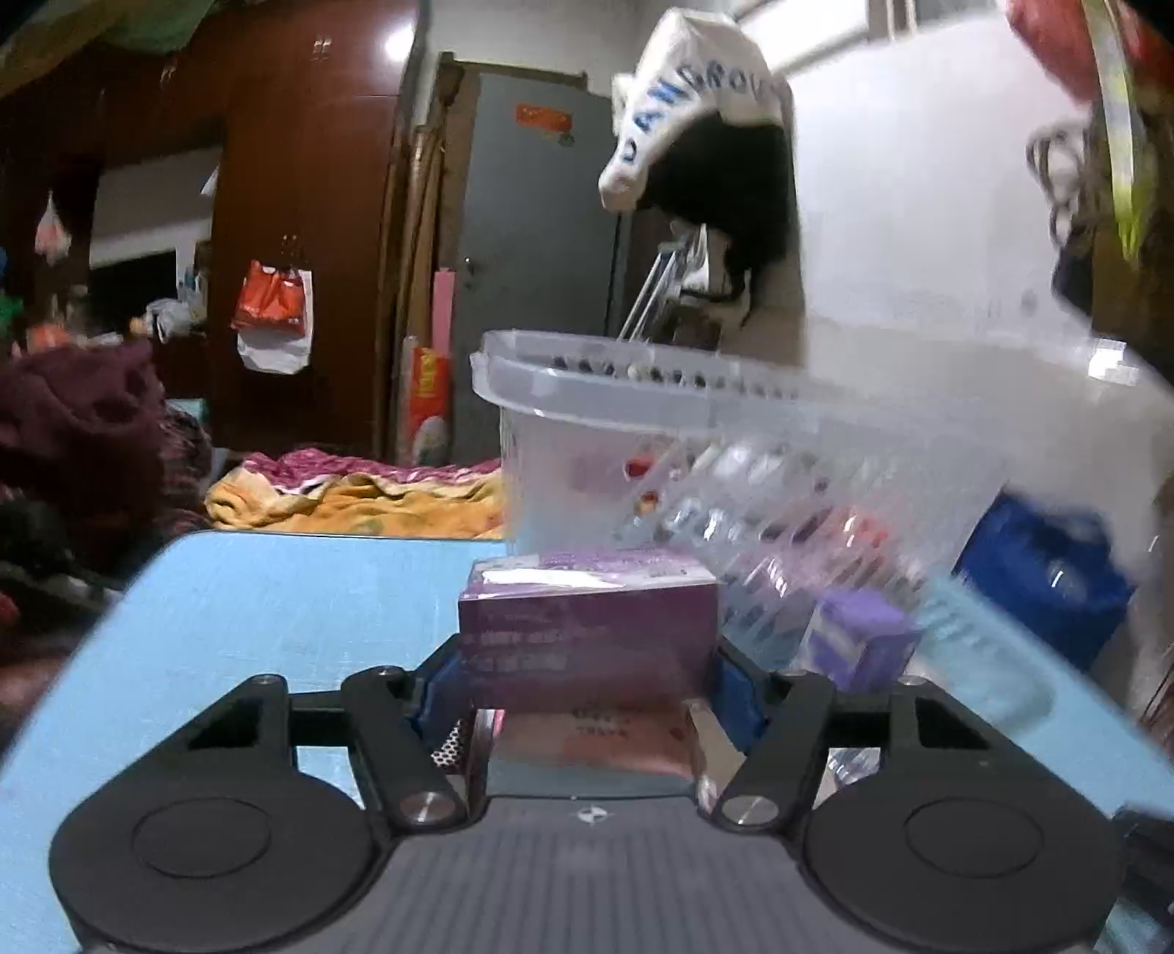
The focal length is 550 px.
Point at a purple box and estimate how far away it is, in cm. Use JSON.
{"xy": [588, 630], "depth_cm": 13.1}
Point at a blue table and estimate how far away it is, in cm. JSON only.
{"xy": [279, 610], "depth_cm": 24.1}
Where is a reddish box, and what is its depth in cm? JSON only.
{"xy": [593, 743], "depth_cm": 13.0}
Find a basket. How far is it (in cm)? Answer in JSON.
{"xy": [661, 412], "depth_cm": 17.6}
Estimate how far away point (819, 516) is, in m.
0.221
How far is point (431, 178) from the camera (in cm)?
215.6
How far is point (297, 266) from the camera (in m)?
1.826
